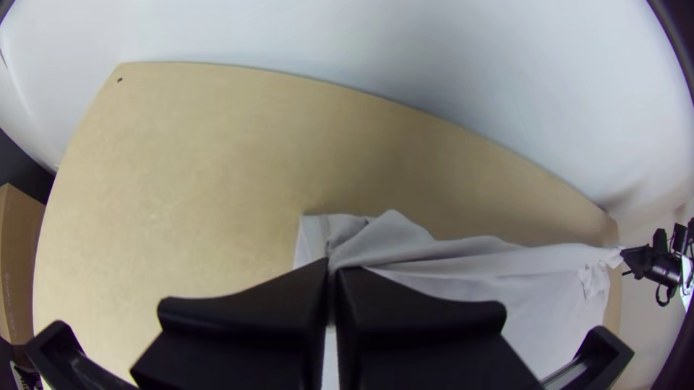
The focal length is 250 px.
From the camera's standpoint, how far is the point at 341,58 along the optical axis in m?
0.194

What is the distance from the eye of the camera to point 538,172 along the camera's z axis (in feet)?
0.842

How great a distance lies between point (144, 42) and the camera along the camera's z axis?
0.505ft

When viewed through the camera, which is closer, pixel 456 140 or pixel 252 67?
pixel 252 67

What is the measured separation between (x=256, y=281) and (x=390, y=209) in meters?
0.105

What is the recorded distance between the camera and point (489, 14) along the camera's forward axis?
0.121 m

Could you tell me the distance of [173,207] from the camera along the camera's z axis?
14.3cm

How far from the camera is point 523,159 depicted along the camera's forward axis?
253 millimetres

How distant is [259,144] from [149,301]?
13.5 cm

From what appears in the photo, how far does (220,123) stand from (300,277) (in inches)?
5.68

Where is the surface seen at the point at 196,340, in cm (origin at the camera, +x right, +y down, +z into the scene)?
(-2.6, 2.8, 3.7)

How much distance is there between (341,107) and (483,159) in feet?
0.515

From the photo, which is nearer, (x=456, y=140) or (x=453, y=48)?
(x=453, y=48)

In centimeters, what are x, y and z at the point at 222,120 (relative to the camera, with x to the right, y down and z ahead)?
(-8.3, -5.9, 17.2)

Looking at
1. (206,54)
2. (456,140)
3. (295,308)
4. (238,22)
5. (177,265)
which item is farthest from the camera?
(456,140)

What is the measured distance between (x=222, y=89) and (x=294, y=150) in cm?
8.5

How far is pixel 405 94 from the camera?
0.225 meters

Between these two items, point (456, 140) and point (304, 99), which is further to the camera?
point (456, 140)

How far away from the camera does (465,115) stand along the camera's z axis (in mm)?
238

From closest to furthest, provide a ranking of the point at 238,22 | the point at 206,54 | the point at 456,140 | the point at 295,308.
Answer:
the point at 295,308, the point at 238,22, the point at 206,54, the point at 456,140

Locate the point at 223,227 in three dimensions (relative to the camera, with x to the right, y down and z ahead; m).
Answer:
(-0.068, 0.019, 0.148)

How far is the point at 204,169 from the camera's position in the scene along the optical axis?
157mm

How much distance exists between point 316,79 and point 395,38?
8.2cm
